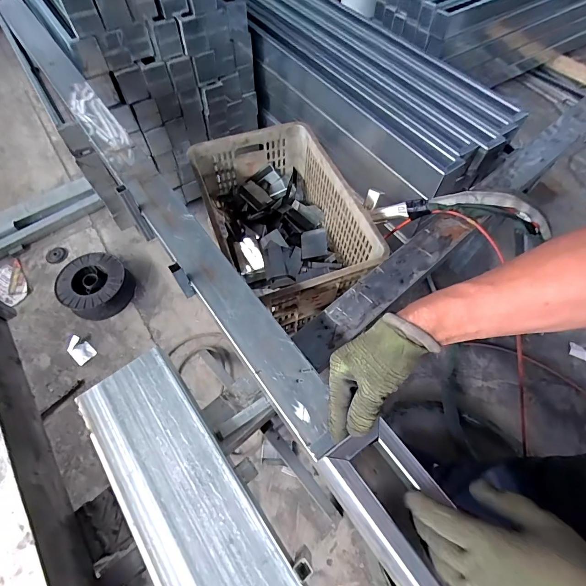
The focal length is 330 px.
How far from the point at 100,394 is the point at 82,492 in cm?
78.4

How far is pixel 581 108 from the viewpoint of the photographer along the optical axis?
990 millimetres

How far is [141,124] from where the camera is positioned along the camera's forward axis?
46.06 inches

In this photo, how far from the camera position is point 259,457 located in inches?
43.59

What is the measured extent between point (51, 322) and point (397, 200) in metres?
1.353

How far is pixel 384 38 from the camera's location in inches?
44.70

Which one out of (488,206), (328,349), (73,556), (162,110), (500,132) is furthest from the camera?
(162,110)

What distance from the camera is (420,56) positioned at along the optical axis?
1.094 m

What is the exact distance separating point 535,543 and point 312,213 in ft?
2.920

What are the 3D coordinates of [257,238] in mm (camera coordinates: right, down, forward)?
(-107, -165, 1011)

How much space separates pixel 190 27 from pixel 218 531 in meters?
1.244

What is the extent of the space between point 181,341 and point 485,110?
126.2 cm

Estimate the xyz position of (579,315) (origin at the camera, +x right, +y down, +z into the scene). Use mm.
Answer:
(276, 22, 322)

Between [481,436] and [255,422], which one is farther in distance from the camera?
[481,436]

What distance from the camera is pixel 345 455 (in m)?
0.364

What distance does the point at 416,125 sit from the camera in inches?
36.45

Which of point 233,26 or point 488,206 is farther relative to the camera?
point 233,26

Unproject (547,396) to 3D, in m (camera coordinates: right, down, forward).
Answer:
(0.939, 0.382, 1.231)

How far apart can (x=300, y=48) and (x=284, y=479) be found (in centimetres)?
141.3

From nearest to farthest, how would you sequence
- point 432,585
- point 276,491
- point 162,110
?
point 432,585, point 276,491, point 162,110

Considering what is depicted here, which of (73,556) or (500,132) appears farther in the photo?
(500,132)

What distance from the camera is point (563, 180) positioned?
1684mm

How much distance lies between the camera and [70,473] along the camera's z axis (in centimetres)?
106.1
